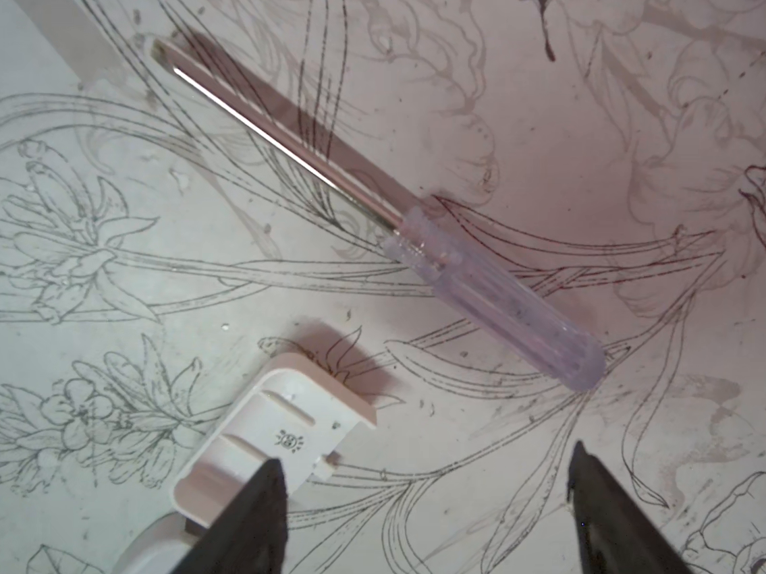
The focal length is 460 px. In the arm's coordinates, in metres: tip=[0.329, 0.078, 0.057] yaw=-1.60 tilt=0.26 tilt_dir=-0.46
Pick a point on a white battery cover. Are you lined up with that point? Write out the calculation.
White battery cover: at (283, 427)
Going straight down, the gripper lands at: (405, 361)
Gap right in the image ≈ -0.038 m
Gap up in the image ≈ -0.017 m
Image right, in the arm's axes = (cos(yaw), sin(yaw)) = (cos(-1.60), sin(-1.60)) = (-0.029, -1.000)
Image up, in the arm's axes = (-sin(yaw), cos(yaw)) = (1.000, -0.029)
Move = gap right × image right + gap up × image up = -0.038 × (-0.029, -1.000) + (-0.017) × (1.000, -0.029) = (-0.016, 0.038) m
New position = tip + move = (0.329, 0.078) + (-0.016, 0.038) = (0.313, 0.116) m
Distance to move = √((-0.016)² + 0.038²) = 0.041 m
Lined up (within 0.02 m)? 0.041 ≥ 0.02, so no
